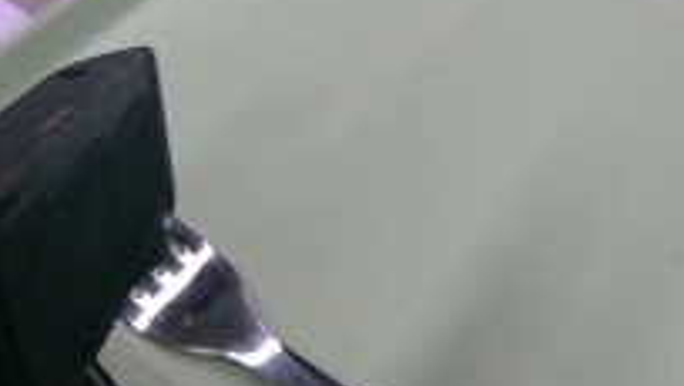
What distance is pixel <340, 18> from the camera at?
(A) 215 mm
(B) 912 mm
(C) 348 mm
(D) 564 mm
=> (A) 215 mm
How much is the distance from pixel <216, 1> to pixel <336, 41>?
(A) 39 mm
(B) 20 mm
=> (A) 39 mm
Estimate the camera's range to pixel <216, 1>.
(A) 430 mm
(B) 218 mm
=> (B) 218 mm
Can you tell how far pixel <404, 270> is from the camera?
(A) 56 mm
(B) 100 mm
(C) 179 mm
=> (C) 179 mm
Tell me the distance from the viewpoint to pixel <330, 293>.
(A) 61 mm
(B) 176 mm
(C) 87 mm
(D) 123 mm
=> (B) 176 mm
